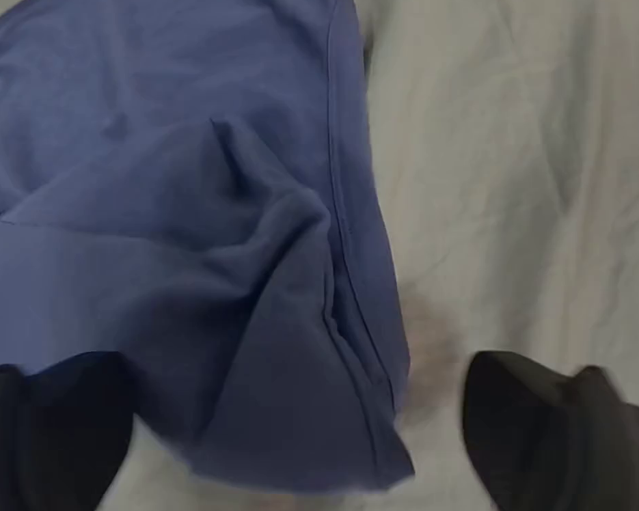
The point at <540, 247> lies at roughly 13.8 centimetres from the camera.
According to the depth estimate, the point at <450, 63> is 16.9 centimetres from the camera.
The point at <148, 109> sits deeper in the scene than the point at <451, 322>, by 4.5 centimetres.
